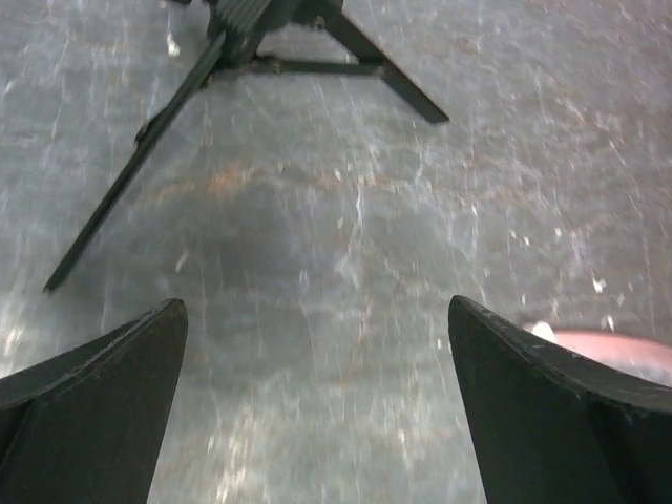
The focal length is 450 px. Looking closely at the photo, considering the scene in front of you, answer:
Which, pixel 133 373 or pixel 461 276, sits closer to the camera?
pixel 133 373

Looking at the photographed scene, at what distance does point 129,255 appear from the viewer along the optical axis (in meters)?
0.166

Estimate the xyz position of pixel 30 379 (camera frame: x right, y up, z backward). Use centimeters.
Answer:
(-5.9, -2.5, -8.5)

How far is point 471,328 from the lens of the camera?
0.129 metres

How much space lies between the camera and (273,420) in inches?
7.34

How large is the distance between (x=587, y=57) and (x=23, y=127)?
0.309 meters

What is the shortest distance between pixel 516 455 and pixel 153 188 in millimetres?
148

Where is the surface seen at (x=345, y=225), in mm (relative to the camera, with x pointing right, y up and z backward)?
(4, 12, -206)

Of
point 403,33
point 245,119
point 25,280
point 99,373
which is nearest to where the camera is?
point 99,373

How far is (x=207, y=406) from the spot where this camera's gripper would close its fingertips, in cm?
6.6

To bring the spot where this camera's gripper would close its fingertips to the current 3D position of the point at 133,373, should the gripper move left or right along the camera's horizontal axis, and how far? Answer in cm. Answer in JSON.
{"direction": "left", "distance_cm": 4.2}

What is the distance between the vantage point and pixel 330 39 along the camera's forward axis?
0.683ft

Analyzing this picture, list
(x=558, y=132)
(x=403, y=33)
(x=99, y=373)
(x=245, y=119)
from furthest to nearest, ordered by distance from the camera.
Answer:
1. (x=558, y=132)
2. (x=403, y=33)
3. (x=245, y=119)
4. (x=99, y=373)

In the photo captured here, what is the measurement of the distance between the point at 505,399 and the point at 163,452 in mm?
127

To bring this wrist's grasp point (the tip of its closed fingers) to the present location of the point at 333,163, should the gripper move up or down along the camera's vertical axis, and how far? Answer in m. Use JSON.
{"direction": "up", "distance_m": 0.059}

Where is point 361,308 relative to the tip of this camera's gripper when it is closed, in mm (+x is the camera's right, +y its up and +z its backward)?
(18, -7, -58)

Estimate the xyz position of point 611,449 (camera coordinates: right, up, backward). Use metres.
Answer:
(0.041, -0.030, -0.068)

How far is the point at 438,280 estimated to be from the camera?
22.7cm

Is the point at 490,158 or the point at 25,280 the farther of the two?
the point at 490,158

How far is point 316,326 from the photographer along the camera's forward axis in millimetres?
197

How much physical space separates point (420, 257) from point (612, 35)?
0.216 meters

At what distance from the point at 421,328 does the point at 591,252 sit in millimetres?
132

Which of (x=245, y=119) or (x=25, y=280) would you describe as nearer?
(x=25, y=280)

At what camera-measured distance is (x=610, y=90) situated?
29.6 centimetres

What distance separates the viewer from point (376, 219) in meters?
0.213

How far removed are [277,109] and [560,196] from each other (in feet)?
0.576

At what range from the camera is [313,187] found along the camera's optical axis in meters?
0.200
